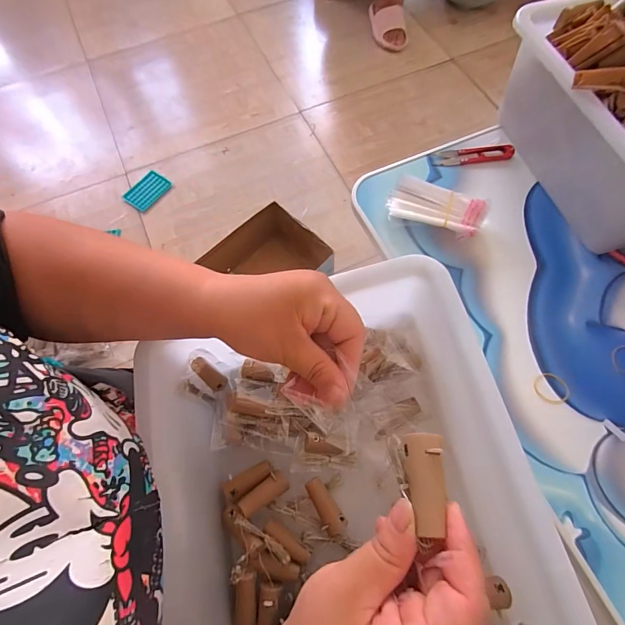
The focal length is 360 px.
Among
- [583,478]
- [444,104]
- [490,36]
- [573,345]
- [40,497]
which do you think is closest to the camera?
[40,497]

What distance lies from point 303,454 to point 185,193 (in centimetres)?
100.0

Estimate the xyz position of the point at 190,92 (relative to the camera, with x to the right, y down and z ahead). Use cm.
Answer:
(-44.4, -79.6, 131.0)

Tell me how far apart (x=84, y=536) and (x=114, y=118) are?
145.6cm

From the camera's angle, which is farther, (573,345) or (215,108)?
(215,108)

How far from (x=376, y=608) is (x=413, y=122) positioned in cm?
132.9

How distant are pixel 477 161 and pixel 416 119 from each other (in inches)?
34.89

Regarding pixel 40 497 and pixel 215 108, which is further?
pixel 215 108

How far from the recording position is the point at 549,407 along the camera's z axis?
346mm

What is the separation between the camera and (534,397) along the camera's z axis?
0.351 m

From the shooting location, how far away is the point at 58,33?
1.552 meters

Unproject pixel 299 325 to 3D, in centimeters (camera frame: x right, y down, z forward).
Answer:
(-0.8, 0.8, 23.1)

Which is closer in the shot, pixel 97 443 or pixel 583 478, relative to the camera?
pixel 97 443

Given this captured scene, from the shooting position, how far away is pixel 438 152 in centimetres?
46.7

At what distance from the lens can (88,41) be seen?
4.522ft

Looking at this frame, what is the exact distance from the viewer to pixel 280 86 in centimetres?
131.0

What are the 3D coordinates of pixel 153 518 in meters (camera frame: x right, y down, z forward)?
(-0.109, 0.141, 0.248)

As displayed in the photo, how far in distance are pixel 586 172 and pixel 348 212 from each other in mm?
721

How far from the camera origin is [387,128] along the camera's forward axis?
1.201 m

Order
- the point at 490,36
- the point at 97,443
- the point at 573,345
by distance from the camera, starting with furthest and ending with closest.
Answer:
the point at 490,36, the point at 573,345, the point at 97,443

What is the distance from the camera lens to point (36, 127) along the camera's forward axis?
4.306 feet

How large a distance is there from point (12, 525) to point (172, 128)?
132.7 cm

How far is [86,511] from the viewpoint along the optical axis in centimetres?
20.8
